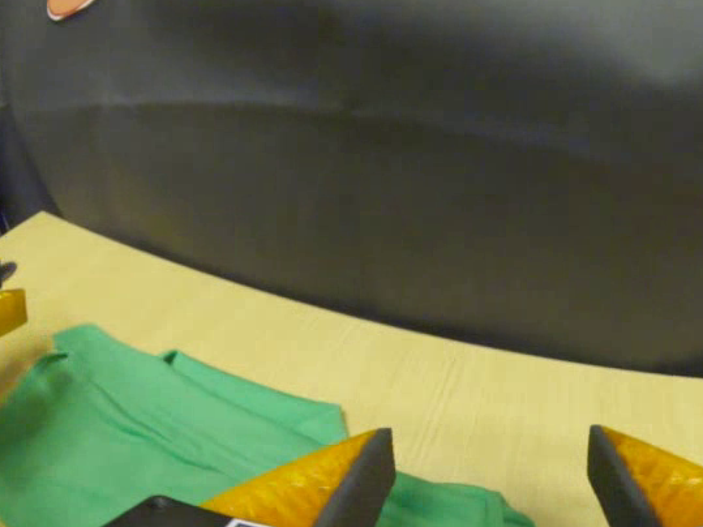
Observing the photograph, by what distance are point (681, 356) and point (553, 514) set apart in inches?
6.93

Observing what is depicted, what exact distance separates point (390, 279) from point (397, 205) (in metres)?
0.068

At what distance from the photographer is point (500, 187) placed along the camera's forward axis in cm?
22.9

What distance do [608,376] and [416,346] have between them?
0.477ft

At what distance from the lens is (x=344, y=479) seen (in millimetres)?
110

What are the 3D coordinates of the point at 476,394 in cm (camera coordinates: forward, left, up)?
(25.5, -7.8, -9.9)

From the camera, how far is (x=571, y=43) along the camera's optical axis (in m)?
0.165

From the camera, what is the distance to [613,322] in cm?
24.6

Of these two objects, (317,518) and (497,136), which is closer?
(317,518)

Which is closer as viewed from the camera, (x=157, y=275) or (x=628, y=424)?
(x=628, y=424)

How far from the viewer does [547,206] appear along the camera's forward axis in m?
0.221

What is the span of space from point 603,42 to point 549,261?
15.6 cm

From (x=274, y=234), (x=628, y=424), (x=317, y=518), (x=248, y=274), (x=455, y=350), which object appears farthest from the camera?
(x=248, y=274)

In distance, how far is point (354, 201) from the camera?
283 mm

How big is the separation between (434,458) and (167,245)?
1.149ft

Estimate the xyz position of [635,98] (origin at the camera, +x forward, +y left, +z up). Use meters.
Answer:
(0.162, -0.139, 0.100)

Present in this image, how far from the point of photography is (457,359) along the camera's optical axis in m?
0.285

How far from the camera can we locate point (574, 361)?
28.1 centimetres

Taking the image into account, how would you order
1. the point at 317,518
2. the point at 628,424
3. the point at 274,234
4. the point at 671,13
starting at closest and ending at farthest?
the point at 317,518
the point at 671,13
the point at 628,424
the point at 274,234

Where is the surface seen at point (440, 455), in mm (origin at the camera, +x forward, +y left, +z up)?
(217, -44, -127)

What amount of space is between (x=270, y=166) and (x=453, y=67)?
155 mm

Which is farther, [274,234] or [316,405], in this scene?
[274,234]

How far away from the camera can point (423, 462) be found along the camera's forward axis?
214mm
